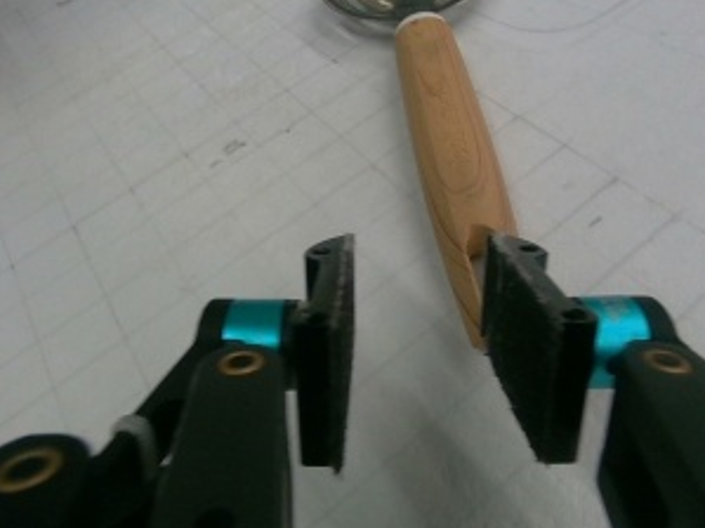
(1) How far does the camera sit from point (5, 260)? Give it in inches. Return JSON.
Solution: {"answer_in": 7}
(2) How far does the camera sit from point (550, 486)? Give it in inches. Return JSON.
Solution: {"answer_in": 4}
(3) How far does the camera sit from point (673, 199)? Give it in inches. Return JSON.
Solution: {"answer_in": 5}
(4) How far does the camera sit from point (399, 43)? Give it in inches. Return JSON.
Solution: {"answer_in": 7}
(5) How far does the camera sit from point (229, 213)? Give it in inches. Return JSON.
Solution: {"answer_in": 7}
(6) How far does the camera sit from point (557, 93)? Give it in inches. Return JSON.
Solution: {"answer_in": 7}
